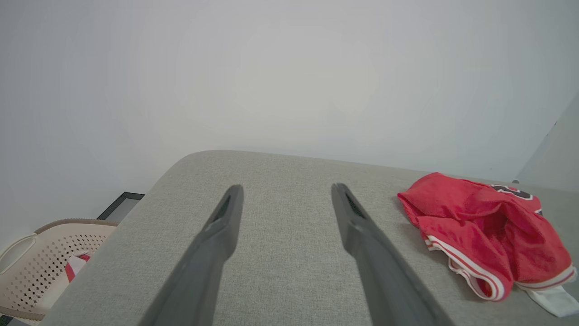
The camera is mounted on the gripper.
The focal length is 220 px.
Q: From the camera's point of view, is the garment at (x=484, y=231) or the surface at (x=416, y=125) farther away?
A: surface at (x=416, y=125)
